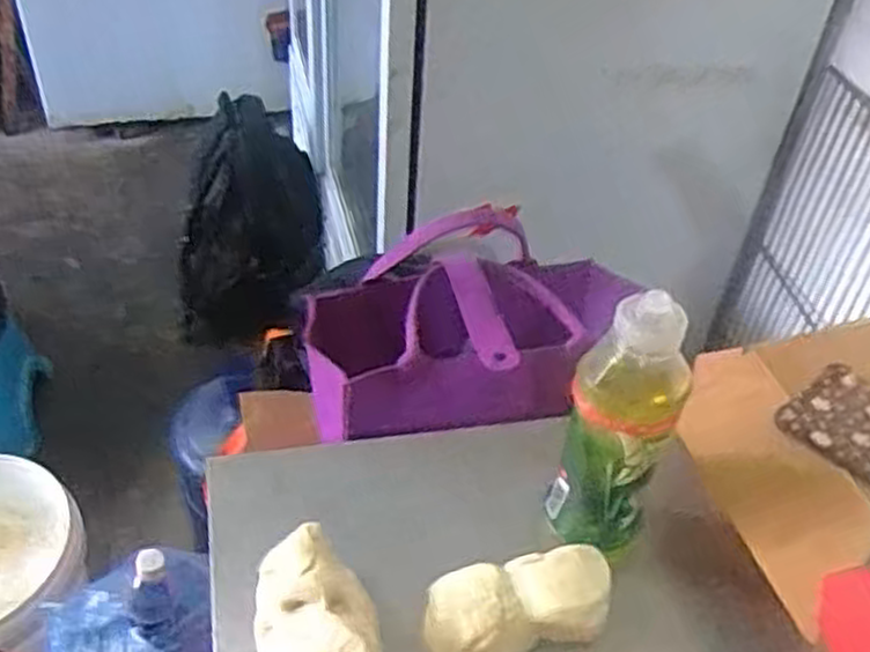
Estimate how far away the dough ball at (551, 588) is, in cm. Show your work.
Opposite edges: (504, 570), (611, 570)
True size: about 7.4 cm
Size in the image = 611 - 504 = 107 px
Focal length: about 890 px
Distance = focal length * true size / size in the image = 890 * 7.4 / 107 = 61.6 cm
